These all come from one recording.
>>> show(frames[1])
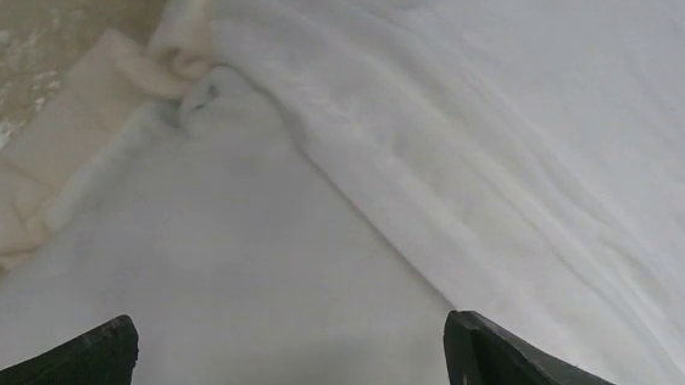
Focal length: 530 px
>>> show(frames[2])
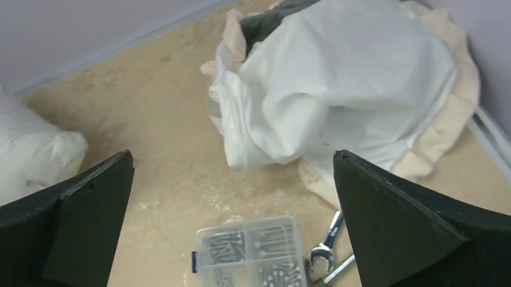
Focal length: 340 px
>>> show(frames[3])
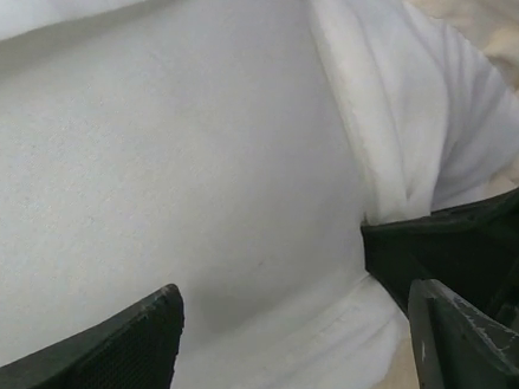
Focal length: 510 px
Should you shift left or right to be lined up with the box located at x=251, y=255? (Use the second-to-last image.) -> It's right for the box located at x=251, y=255.
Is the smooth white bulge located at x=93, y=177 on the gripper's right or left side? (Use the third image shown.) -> Looks like left.
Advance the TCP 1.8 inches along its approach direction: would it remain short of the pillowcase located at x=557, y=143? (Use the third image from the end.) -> yes
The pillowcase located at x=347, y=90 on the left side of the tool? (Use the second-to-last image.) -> no
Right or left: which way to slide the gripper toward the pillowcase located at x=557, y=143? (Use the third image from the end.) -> Confirmed: right.
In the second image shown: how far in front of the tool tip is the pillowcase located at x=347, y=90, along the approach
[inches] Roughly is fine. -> Around 8 inches to go.
